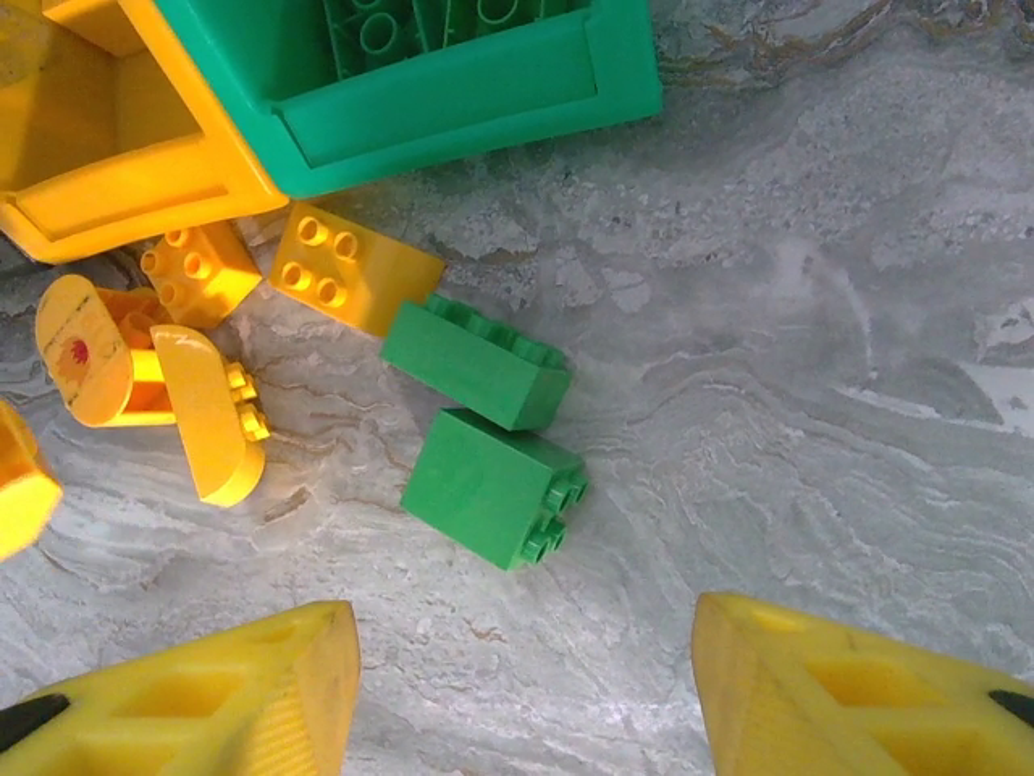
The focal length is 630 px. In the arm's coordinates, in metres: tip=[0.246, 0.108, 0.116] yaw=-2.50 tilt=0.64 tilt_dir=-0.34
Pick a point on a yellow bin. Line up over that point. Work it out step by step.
Yellow bin: pixel (76, 80)
Going straight down, the gripper lands at: (657, 530)
Gap right in the picture ≈ -0.222 m
Gap up in the picture ≈ 0.178 m
Picture right, in the arm's axes = (cos(yaw), sin(yaw)) = (cos(-2.50), sin(-2.50)) = (-0.801, -0.598)
Picture up, in the arm's axes = (-sin(yaw), cos(yaw)) = (0.598, -0.801)
Move = gap right × picture right + gap up × picture up = -0.222 × (-0.801, -0.598) + 0.178 × (0.598, -0.801) = (0.284, -0.010) m
Goal = tip + move = (0.246, 0.108) + (0.284, -0.010) = (0.530, 0.098) m
Length of the move = √(0.284² + (-0.010)²) = 0.284 m
Lined up already (within 0.02 m)? 0.284 ≥ 0.02, so no
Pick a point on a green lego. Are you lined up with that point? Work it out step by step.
Green lego: pixel (496, 489)
Going straight down, the gripper lands at: (657, 530)
Gap right in the picture ≈ -0.037 m
Gap up in the picture ≈ 0.014 m
Picture right, in the arm's axes = (cos(yaw), sin(yaw)) = (cos(-2.50), sin(-2.50)) = (-0.801, -0.598)
Picture up, in the arm's axes = (-sin(yaw), cos(yaw)) = (0.598, -0.801)
Move = gap right × picture right + gap up × picture up = -0.037 × (-0.801, -0.598) + 0.014 × (0.598, -0.801) = (0.038, 0.011) m
Goal = tip + move = (0.246, 0.108) + (0.038, 0.011) = (0.284, 0.119) m
Length of the move = √(0.038² + 0.011²) = 0.040 m
Lined up (within 0.02 m)? 0.040 ≥ 0.02, so no
